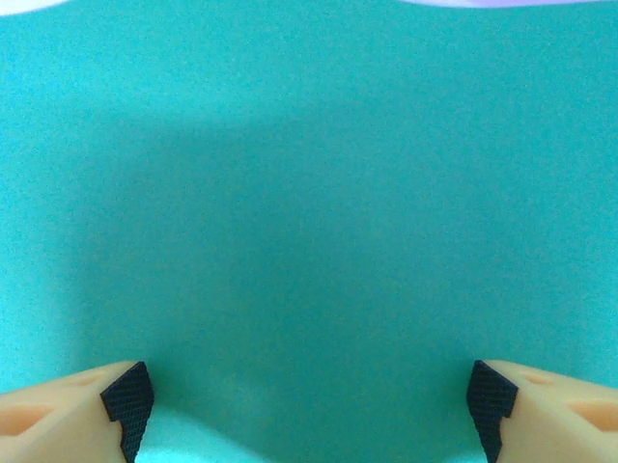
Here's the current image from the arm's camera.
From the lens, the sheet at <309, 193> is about 0.090 m away.
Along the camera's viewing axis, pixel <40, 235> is 0.092 m out.
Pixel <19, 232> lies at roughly 0.091 m from the camera.
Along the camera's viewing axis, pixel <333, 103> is 0.088 m out.
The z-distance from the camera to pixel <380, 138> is 0.089 m.
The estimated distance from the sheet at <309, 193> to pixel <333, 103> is 0.022 m.
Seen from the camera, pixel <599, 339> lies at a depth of 0.092 m.
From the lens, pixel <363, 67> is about 0.087 m away.
